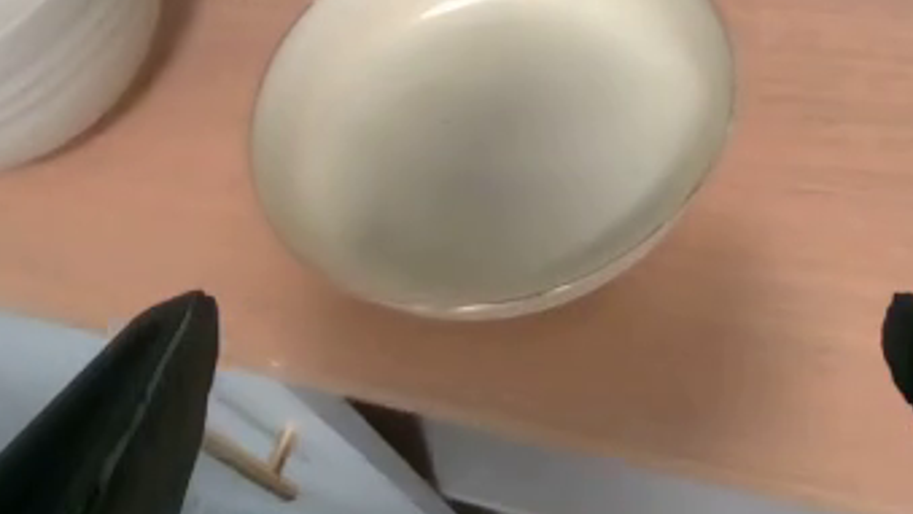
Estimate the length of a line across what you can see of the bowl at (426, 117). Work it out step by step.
Physical size ≈ 16.4 cm
Edges: (254, 117), (731, 117)
Size in pixels = 731 - 254 = 477 px
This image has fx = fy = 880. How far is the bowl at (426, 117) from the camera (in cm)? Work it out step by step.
Distance = focal length * physical size / size in pixels = 880 * 16.4 / 477 = 30.3 cm
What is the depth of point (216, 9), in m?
0.38
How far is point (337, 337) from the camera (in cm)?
28.7
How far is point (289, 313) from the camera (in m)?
0.29
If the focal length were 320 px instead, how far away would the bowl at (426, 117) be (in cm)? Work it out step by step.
Distance = focal length * physical size / size in pixels = 320 * 16.4 / 477 = 11.0 cm
